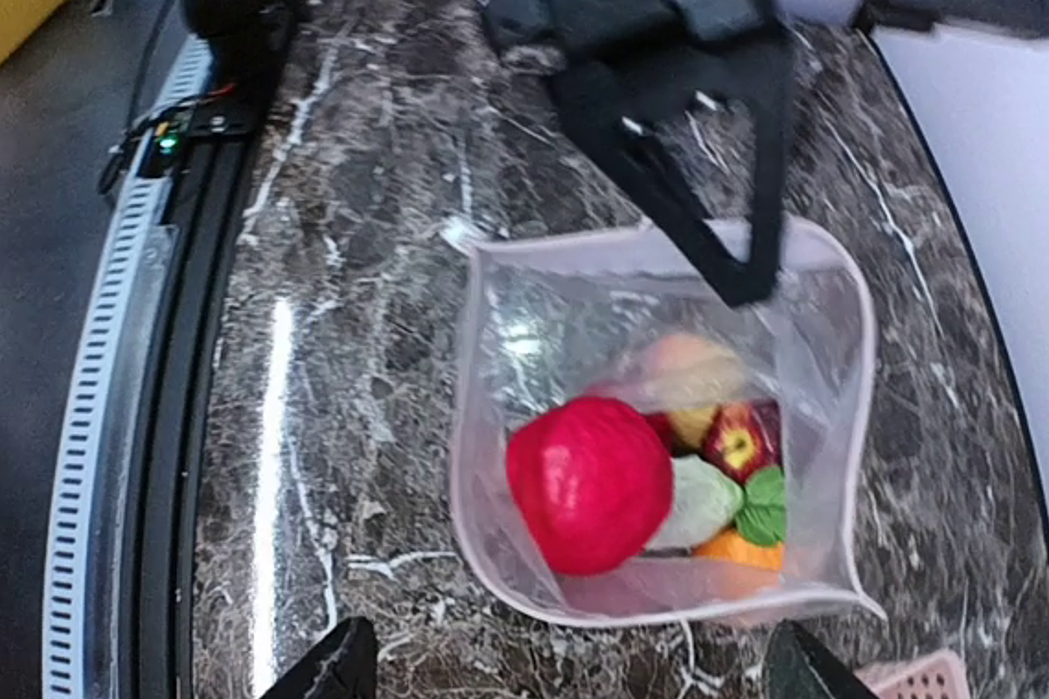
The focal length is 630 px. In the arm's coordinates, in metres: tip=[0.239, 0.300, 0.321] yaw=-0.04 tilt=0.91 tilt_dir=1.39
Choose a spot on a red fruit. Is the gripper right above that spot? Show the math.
Red fruit: at (589, 464)
Going straight down, the gripper lands at: (489, 627)
Gap right in the image: about 0.030 m
Gap up in the image: about 0.067 m
Image right, in the arm's axes = (cos(yaw), sin(yaw)) = (cos(-0.04), sin(-0.04)) = (0.999, -0.040)
Image up, in the arm's axes = (-sin(yaw), cos(yaw)) = (0.040, 0.999)
Move = gap right * image right + gap up * image up = 0.030 * (0.999, -0.040) + 0.067 * (0.040, 0.999) = (0.033, 0.066) m
Goal = tip + move = (0.239, 0.300) + (0.033, 0.066) = (0.272, 0.366) m
Distance to move = sqrt(0.033^2 + 0.066^2) = 0.074 m
Lined up (within 0.02 m)? 0.074 >= 0.02, so no
